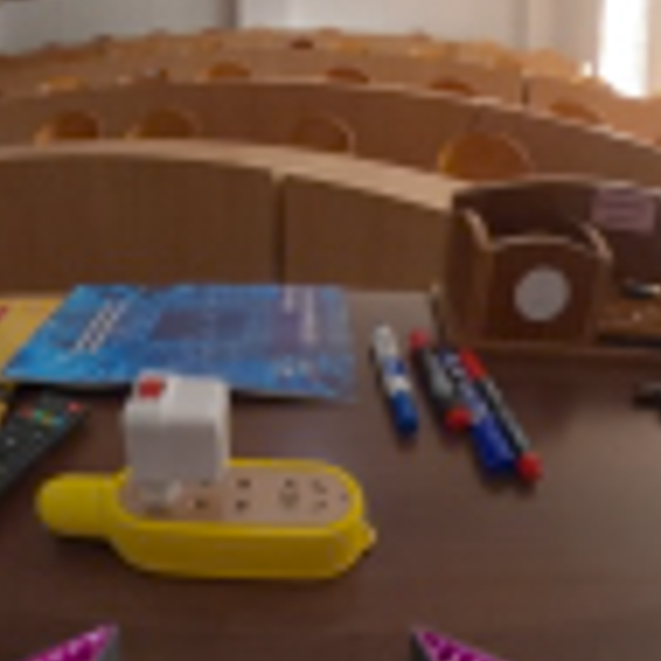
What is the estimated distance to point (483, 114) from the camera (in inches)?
101.64

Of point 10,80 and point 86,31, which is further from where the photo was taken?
point 86,31

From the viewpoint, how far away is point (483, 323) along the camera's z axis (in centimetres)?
51.4

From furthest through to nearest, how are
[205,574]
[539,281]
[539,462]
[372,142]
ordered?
[372,142] > [539,281] > [539,462] > [205,574]

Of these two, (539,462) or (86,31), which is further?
(86,31)

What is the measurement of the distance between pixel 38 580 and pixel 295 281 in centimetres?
160.0

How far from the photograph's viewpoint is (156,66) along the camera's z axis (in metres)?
4.003

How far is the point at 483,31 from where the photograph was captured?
6.367 meters

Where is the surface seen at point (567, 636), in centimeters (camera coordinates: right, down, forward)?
(12.8, 15.3, 27.1)

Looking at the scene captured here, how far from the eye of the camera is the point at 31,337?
0.498m

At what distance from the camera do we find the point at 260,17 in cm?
609.7

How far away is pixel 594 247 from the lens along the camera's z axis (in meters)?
0.499

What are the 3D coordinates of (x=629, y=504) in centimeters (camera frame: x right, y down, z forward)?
(20.4, 10.9, 36.1)

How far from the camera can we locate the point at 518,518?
349 mm

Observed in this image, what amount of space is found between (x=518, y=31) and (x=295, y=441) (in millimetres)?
7379

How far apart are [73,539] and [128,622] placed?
72 mm

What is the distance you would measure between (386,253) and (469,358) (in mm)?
1155

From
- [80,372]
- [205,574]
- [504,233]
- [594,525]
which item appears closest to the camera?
[205,574]

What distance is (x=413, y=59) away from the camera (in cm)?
346.2

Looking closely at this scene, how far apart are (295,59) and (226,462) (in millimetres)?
3986

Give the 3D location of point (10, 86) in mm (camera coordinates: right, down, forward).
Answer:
(-2366, -1956, 3931)

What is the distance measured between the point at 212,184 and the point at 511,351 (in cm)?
154.3

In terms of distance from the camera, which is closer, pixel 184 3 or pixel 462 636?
pixel 462 636
